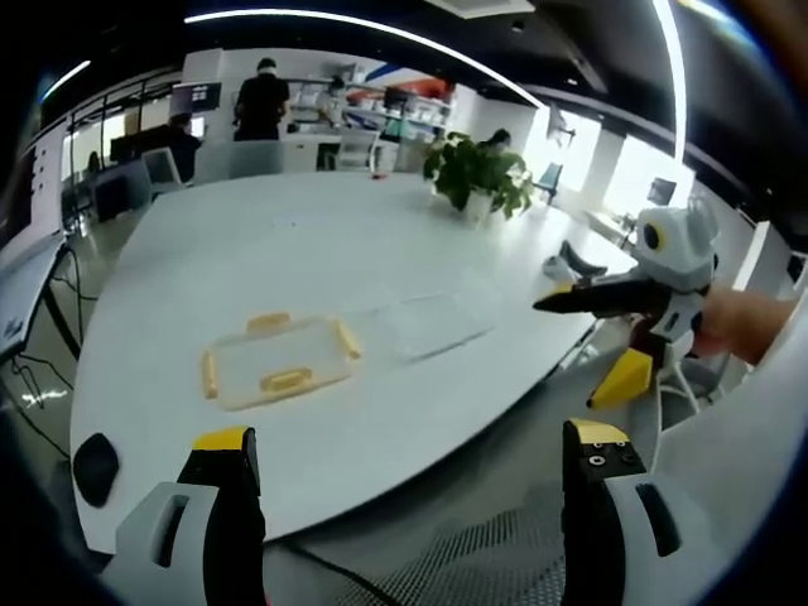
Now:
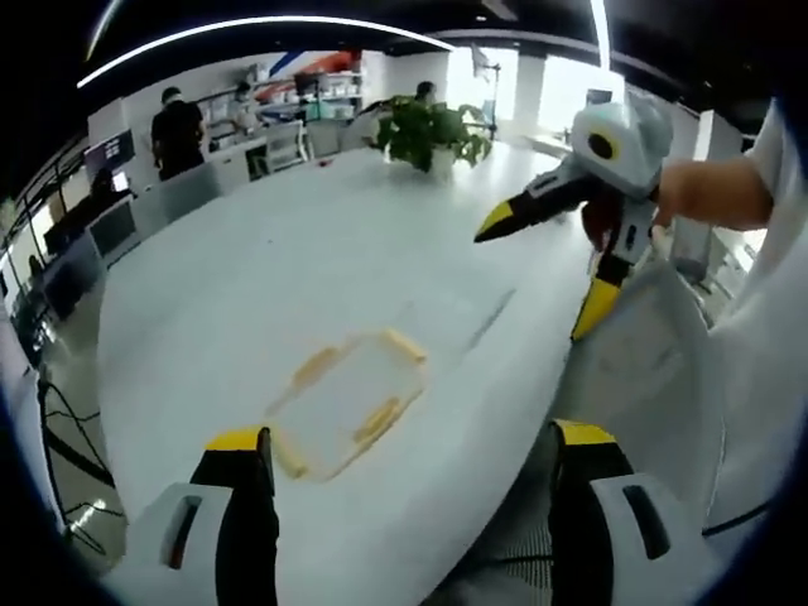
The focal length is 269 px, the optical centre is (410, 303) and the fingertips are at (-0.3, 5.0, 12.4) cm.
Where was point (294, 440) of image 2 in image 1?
[220, 369]
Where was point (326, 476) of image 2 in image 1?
[228, 407]
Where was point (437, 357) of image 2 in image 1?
[375, 359]
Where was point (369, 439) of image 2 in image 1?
[275, 395]
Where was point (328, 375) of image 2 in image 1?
[275, 338]
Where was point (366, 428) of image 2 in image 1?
[272, 382]
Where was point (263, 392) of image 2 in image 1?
[220, 326]
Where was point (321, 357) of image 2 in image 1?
[275, 319]
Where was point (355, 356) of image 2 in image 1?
[303, 332]
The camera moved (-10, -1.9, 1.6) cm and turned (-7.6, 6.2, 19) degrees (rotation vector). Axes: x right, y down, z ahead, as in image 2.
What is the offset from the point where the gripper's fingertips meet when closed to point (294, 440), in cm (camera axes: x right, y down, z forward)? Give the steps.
Match in image 1: (220, 369)
Lens distortion: too large to triangulate
Depth: about 23.4 cm
Right of the camera: about -12.1 cm
Down from the camera: about 14.2 cm
Offset = (right, down, depth) - fingertips = (-12.1, 14.2, 23.4) - (-0.3, 5.0, 12.4) = (-11.8, 9.2, 11.0) cm
Between the fingers? no
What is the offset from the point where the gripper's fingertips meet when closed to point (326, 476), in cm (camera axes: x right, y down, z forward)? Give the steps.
Match in image 1: (228, 407)
Lens distortion: too large to triangulate
Depth: about 21.1 cm
Right of the camera: about -8.2 cm
Down from the camera: about 16.7 cm
Offset = (right, down, depth) - fingertips = (-8.2, 16.7, 21.1) - (-0.3, 5.0, 12.4) = (-7.9, 11.7, 8.7) cm
Between the fingers? no
